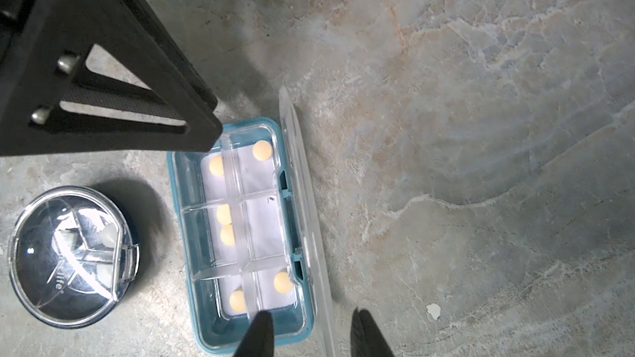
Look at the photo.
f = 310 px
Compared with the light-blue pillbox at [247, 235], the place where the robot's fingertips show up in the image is lower.
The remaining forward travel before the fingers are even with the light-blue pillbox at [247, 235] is 3.4 in.
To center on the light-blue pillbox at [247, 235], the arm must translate left.
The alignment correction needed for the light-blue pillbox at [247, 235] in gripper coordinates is 1.4 in to the left and 1.6 in down.
